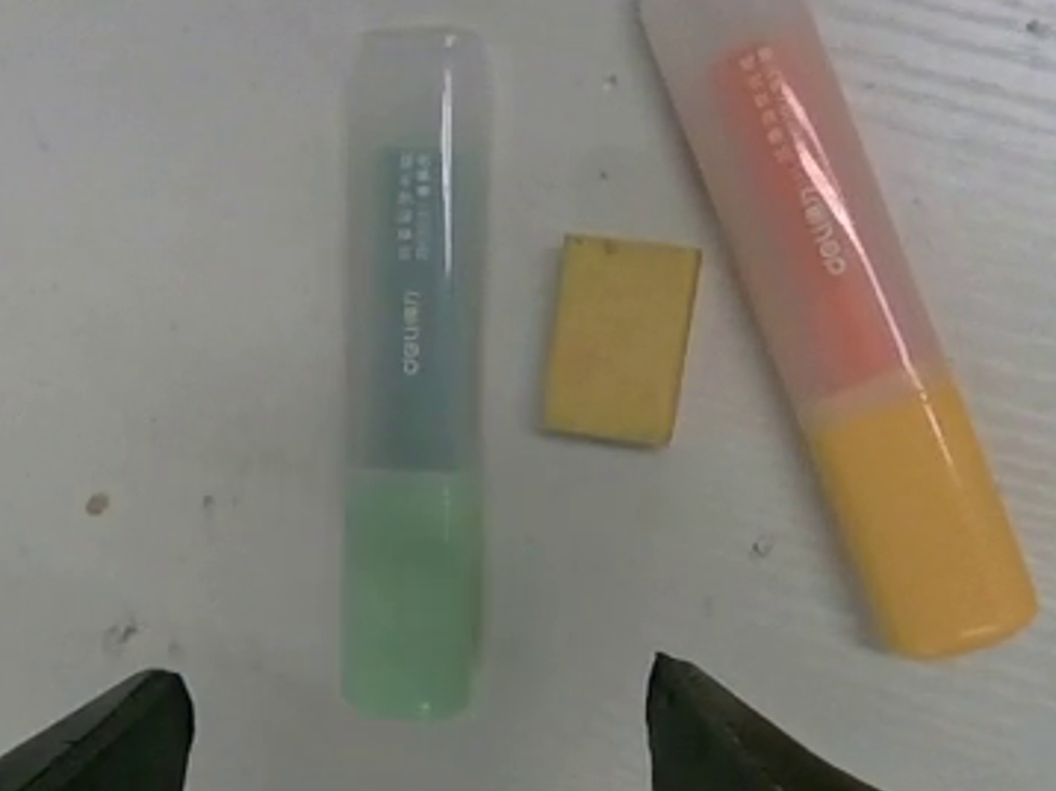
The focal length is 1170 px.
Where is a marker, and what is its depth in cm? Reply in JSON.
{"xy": [918, 515], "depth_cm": 17.8}
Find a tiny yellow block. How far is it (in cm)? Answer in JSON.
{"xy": [623, 302], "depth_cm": 18.8}
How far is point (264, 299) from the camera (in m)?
0.215
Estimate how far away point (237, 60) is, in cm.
20.7
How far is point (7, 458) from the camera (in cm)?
23.6
